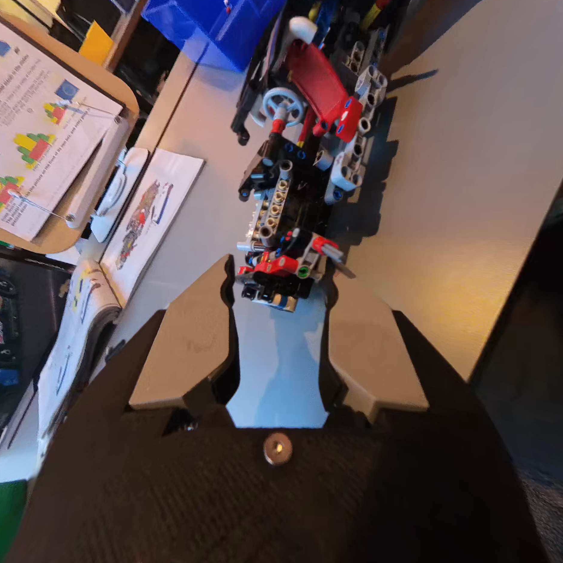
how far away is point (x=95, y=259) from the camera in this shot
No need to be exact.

Approximately 51 centimetres.

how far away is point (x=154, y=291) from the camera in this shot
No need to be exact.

Approximately 32 centimetres.

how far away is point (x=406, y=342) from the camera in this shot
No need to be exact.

Approximately 8 centimetres.

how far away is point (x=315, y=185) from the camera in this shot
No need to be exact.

Approximately 14 centimetres.

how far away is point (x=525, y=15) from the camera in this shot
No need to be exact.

Approximately 14 centimetres.

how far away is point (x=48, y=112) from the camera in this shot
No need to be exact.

Approximately 40 centimetres.

